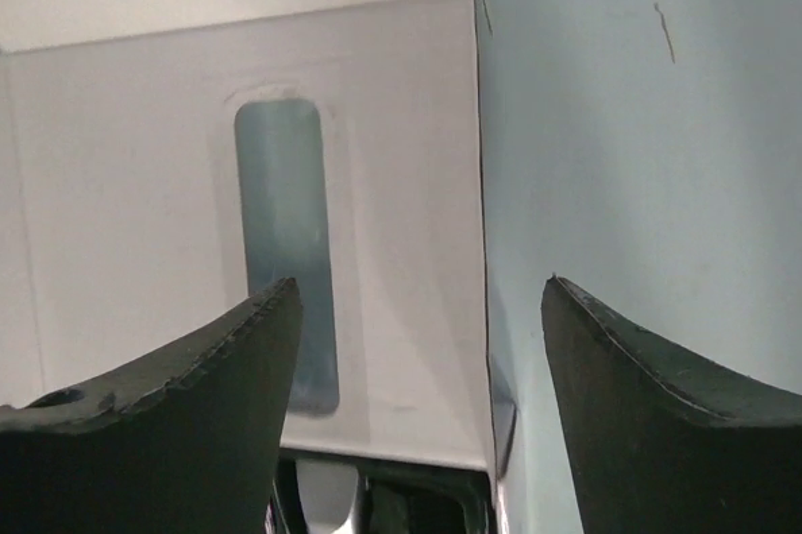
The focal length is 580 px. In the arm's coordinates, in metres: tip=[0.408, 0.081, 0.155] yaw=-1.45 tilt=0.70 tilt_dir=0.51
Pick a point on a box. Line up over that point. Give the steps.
Box: pixel (54, 174)
Spot straight below the gripper: (512, 189)
Gap right in the image ≈ -0.214 m
Gap up in the image ≈ 0.007 m
Image right, in the arm's axes = (cos(yaw), sin(yaw)) = (cos(-1.45), sin(-1.45)) = (0.121, -0.993)
Image up, in the arm's axes = (-sin(yaw), cos(yaw)) = (0.993, 0.121)
Move = gap right × image right + gap up × image up = -0.214 × (0.121, -0.993) + 0.007 × (0.993, 0.121) = (-0.019, 0.213) m
Target = tip + move = (0.408, 0.081) + (-0.019, 0.213) = (0.389, 0.294) m
Distance to move = √((-0.019)² + 0.213²) = 0.214 m
Lined up to begin with (within 0.02 m)? 0.214 ≥ 0.02, so no
